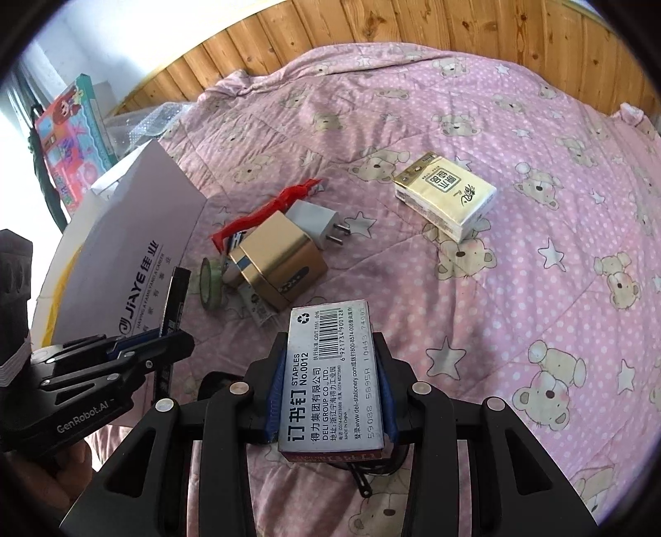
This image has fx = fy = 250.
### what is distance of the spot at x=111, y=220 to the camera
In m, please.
0.175 m

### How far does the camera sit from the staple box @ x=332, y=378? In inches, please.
3.6 in

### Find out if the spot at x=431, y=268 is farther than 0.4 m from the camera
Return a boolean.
false

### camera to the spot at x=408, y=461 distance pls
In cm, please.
11.7 cm

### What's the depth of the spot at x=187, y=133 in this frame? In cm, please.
46.0 cm

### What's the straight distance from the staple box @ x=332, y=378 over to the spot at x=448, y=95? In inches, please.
15.4 in

